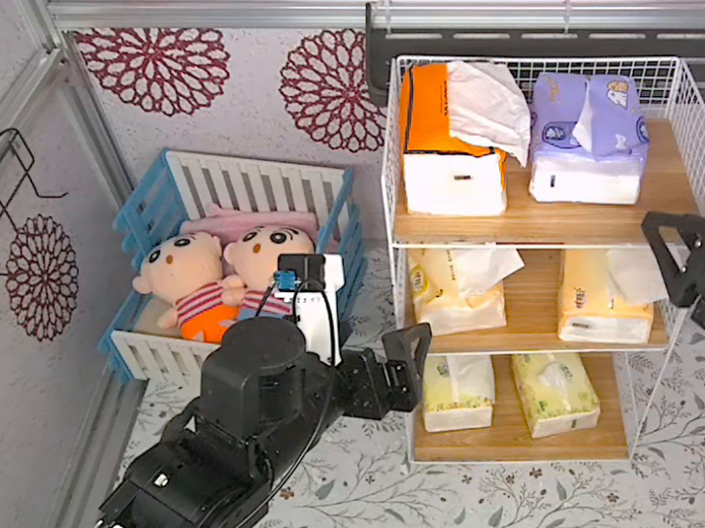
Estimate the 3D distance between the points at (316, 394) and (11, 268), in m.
0.576
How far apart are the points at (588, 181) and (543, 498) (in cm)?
45.8
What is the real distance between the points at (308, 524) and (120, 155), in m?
0.648
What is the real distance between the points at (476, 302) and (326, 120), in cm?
48.7
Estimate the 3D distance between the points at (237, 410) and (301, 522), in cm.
50.5
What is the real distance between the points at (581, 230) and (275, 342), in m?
0.318
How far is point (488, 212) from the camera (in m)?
0.681
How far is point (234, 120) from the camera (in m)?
1.094
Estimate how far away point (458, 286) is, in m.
0.780
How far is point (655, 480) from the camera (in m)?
0.967
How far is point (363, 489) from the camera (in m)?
0.956
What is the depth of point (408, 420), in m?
1.026
